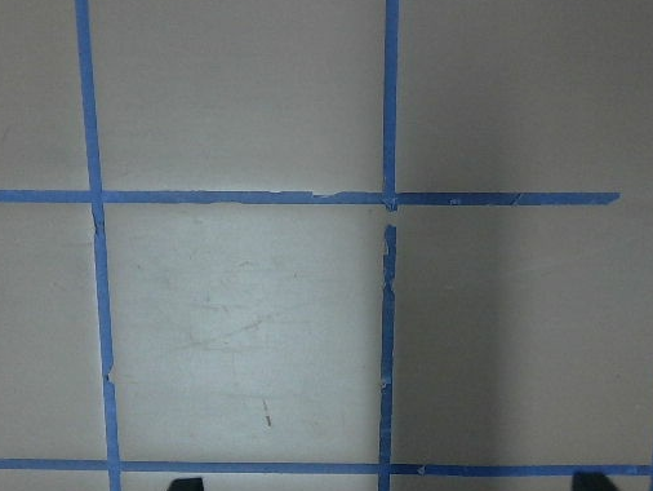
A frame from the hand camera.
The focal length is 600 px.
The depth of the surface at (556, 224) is 48.6 centimetres.
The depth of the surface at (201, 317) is 50.6 centimetres.
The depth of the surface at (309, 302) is 50.2 centimetres.
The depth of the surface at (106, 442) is 52.5 centimetres.
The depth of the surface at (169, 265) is 50.0 centimetres.
